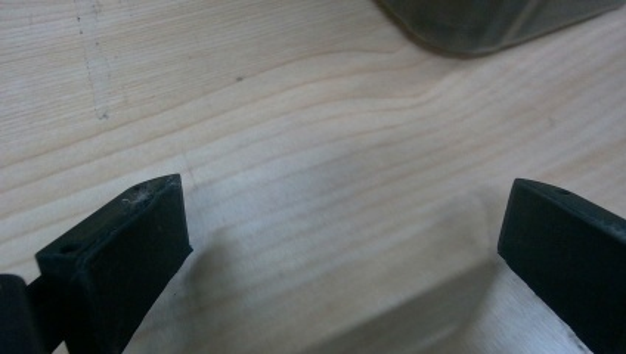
As for point (x=482, y=236) and point (x=62, y=114), the farther away is point (x=62, y=114).
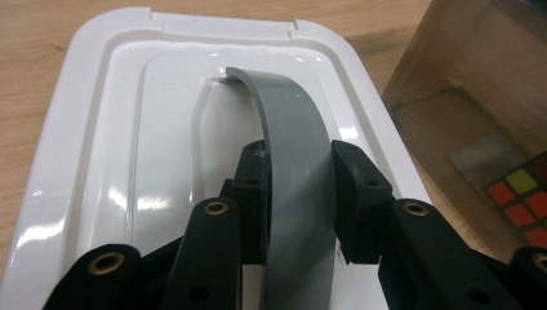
As for point (x=397, y=242) and point (x=456, y=181), the farther away is point (x=456, y=181).
